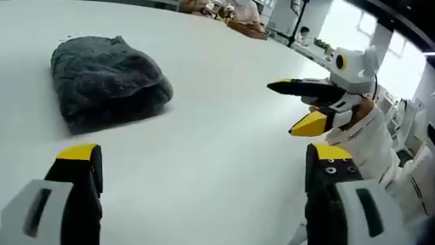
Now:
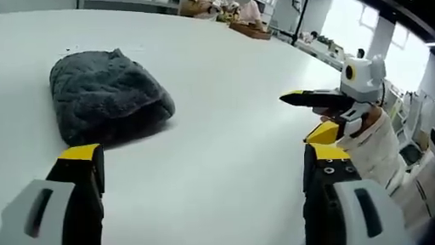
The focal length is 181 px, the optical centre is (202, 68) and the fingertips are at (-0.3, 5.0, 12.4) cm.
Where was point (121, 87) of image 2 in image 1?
[122, 68]
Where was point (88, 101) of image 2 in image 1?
[90, 79]
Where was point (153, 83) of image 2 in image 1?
[154, 66]
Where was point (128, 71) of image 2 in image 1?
[129, 55]
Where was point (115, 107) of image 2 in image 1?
[116, 86]
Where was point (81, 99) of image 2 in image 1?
[84, 77]
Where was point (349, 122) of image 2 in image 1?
[338, 113]
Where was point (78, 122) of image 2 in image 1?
[80, 99]
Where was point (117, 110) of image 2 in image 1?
[118, 89]
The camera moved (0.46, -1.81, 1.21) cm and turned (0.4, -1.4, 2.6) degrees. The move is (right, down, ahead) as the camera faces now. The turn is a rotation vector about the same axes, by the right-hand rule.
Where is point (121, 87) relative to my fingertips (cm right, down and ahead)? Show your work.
Match in image 1: (122, 68)
Lens distortion: too large to triangulate
Estimated depth ≈ 22.9 cm
Right of the camera ≈ -11.2 cm
Down from the camera ≈ 2.6 cm
From the fingertips = (right, down, depth) - fingertips = (-11.2, 2.6, 22.9) - (-0.3, 5.0, 12.4) = (-10.9, -2.4, 10.5) cm
Would closing now pinch that exact spot? no
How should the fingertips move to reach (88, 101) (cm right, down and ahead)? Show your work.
Match in image 1: (90, 79)
Lens distortion: too large to triangulate
Estimated depth ≈ 17.7 cm
Right of the camera ≈ -13.2 cm
Down from the camera ≈ 3.9 cm
From the fingertips = (right, down, depth) - fingertips = (-13.2, 3.9, 17.7) - (-0.3, 5.0, 12.4) = (-12.9, -1.1, 5.3) cm
Would closing now pinch that exact spot? no
